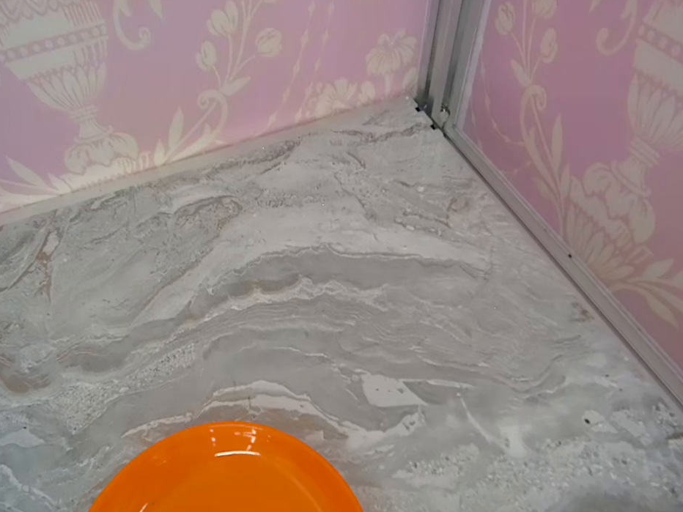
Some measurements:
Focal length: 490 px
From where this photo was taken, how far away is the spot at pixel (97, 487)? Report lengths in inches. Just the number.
9.8
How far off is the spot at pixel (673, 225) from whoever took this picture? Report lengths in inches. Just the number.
13.5
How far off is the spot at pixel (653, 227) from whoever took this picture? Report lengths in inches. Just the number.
14.0
